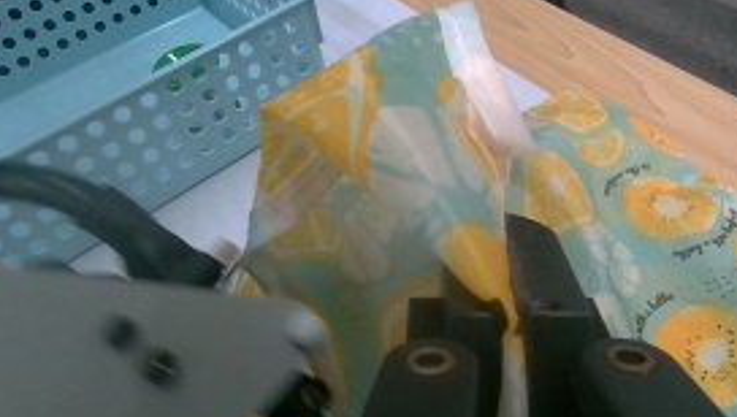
The z-distance from the camera to the surface at [348, 147] is twelve centimetres.
The distance between the lens and the fabric at [505, 274] is nine centimetres.
From the camera's viewpoint, the closer of the surface at [732, 150] and the surface at [613, 58] is the surface at [732, 150].
